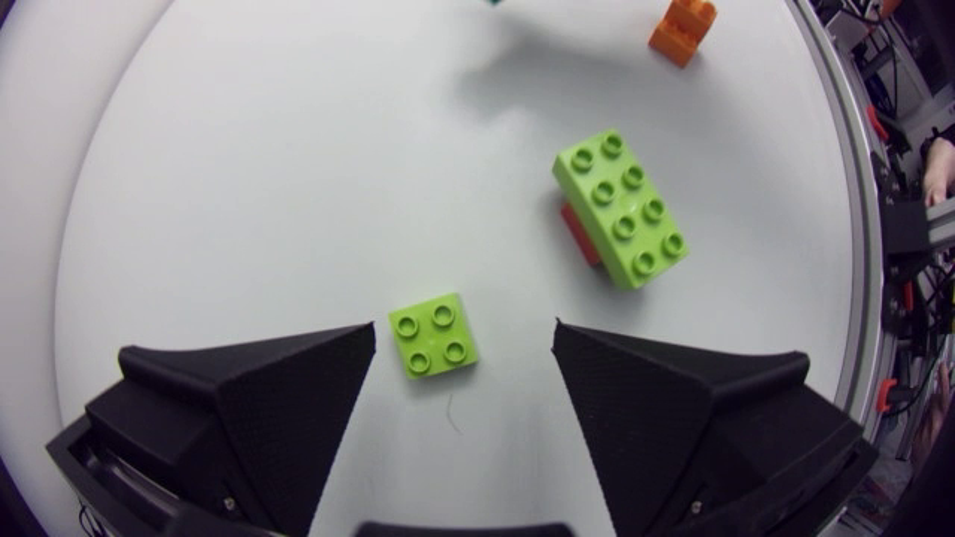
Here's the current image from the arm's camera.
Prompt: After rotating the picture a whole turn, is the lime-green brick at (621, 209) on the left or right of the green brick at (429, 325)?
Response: right

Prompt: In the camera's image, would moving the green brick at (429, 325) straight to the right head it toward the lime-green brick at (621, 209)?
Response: yes

